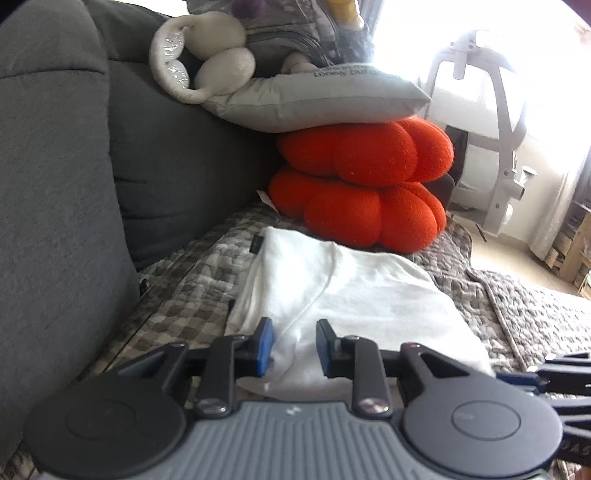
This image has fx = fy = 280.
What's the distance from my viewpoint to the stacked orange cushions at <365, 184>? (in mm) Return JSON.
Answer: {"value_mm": 429}
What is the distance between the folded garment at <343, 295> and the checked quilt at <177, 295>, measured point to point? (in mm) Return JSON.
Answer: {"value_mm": 204}
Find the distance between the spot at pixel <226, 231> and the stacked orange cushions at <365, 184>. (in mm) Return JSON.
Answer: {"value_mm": 237}
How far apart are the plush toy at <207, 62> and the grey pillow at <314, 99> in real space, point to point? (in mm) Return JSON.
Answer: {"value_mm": 189}
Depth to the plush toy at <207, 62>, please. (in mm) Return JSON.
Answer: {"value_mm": 346}
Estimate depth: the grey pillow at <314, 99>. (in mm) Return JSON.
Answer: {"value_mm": 357}
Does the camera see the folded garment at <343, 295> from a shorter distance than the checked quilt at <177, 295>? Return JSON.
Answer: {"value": true}
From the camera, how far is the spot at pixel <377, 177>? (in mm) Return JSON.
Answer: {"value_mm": 410}
